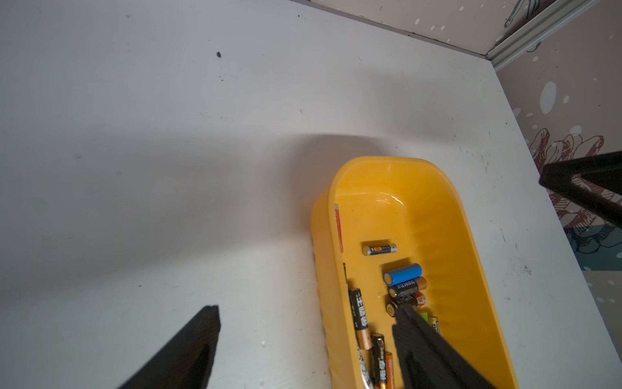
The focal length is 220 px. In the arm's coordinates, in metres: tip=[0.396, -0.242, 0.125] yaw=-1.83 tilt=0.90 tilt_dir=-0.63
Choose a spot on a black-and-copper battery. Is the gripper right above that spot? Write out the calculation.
Black-and-copper battery: pixel (363, 338)
Going straight down, the gripper lands at: (257, 295)
Gap right in the image ≈ 0.099 m
Gap up in the image ≈ -0.037 m
Image right, in the arm's axes = (cos(yaw), sin(yaw)) = (cos(-1.83), sin(-1.83)) = (-0.256, -0.967)
Image up, in the arm's axes = (-sin(yaw), cos(yaw)) = (0.967, -0.256)
Move = gap right × image right + gap up × image up = 0.099 × (-0.256, -0.967) + (-0.037) × (0.967, -0.256) = (-0.061, -0.086) m
New position = tip + move = (0.396, -0.242) + (-0.061, -0.086) = (0.335, -0.328) m
Length of the move = √((-0.061)² + (-0.086)²) = 0.105 m
Lined up (within 0.02 m)? 0.105 ≥ 0.02, so no
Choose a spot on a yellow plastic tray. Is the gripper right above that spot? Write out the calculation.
Yellow plastic tray: pixel (396, 197)
Going straight down, the gripper lands at: (257, 295)
Gap right in the image ≈ 0.163 m
Gap up in the image ≈ 0.099 m
Image right, in the arm's axes = (cos(yaw), sin(yaw)) = (cos(-1.83), sin(-1.83)) = (-0.256, -0.967)
Image up, in the arm's axes = (-sin(yaw), cos(yaw)) = (0.967, -0.256)
Move = gap right × image right + gap up × image up = 0.163 × (-0.256, -0.967) + 0.099 × (0.967, -0.256) = (0.054, -0.183) m
New position = tip + move = (0.396, -0.242) + (0.054, -0.183) = (0.450, -0.425) m
Length of the move = √(0.054² + (-0.183)²) = 0.191 m
Lined up (within 0.02 m)? 0.191 ≥ 0.02, so no
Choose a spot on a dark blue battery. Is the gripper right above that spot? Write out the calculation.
Dark blue battery: pixel (398, 276)
Going straight down, the gripper lands at: (257, 295)
Gap right in the image ≈ 0.146 m
Gap up in the image ≈ 0.013 m
Image right, in the arm's axes = (cos(yaw), sin(yaw)) = (cos(-1.83), sin(-1.83)) = (-0.256, -0.967)
Image up, in the arm's axes = (-sin(yaw), cos(yaw)) = (0.967, -0.256)
Move = gap right × image right + gap up × image up = 0.146 × (-0.256, -0.967) + 0.013 × (0.967, -0.256) = (-0.025, -0.145) m
New position = tip + move = (0.396, -0.242) + (-0.025, -0.145) = (0.371, -0.387) m
Length of the move = √((-0.025)² + (-0.145)²) = 0.147 m
Lined up (within 0.02 m)? 0.147 ≥ 0.02, so no
